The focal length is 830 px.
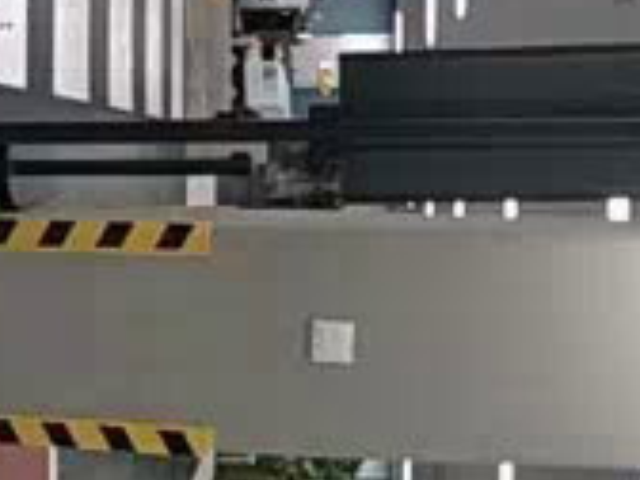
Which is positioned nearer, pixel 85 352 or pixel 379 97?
pixel 379 97

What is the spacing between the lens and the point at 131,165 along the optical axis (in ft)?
9.66

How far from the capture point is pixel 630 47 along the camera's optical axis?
1.88 m

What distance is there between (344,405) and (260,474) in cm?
440.3

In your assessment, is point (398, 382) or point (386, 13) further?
point (386, 13)

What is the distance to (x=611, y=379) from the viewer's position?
257.6 cm

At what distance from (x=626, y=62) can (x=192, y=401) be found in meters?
1.56

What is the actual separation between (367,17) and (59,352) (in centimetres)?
621.4

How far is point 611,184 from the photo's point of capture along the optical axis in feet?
6.18

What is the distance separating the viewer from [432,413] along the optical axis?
8.487 ft

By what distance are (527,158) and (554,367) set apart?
37.36 inches

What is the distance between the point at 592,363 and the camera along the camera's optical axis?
257.3cm

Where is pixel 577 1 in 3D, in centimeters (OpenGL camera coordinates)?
(159.0, 149.9, -528.0)

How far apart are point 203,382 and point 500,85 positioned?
4.310 ft

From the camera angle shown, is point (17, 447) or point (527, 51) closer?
point (527, 51)

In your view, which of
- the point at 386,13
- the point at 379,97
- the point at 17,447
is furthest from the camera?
the point at 386,13

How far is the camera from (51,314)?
2549mm

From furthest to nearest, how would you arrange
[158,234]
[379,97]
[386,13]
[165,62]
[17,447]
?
[386,13] → [165,62] → [17,447] → [158,234] → [379,97]

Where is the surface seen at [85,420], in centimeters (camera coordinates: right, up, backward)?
(-73.9, -56.6, -258.5)

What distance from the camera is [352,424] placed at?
2590 millimetres

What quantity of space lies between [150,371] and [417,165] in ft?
3.86

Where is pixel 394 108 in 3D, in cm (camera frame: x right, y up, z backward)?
(15.4, 28.4, -179.0)

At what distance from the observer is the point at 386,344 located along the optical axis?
101.14 inches
